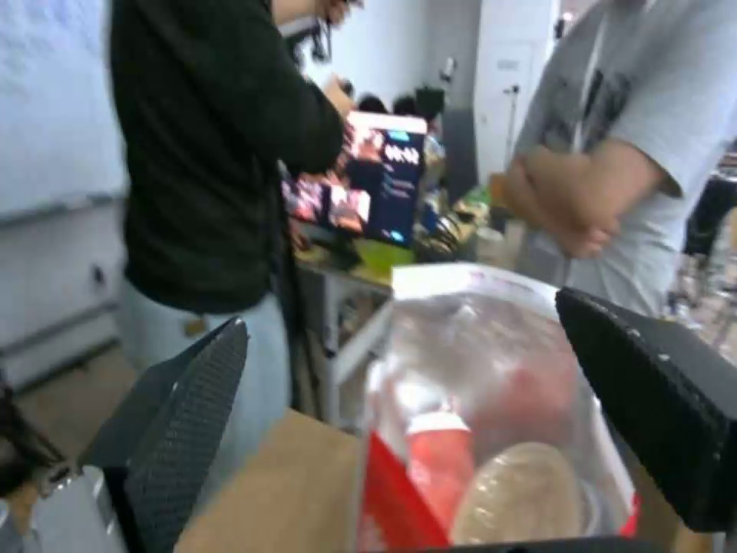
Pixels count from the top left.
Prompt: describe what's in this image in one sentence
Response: A clear plastic bag with red edges and a few items inside sits between two black gripper fingers, with two people standing behind it in a cluttered workspace with a monitor.

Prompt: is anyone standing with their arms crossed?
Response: Yes, the person on the right in the grey t-shirt has their arms crossed.

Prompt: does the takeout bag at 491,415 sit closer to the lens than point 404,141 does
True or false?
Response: True.

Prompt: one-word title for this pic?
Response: Workspace

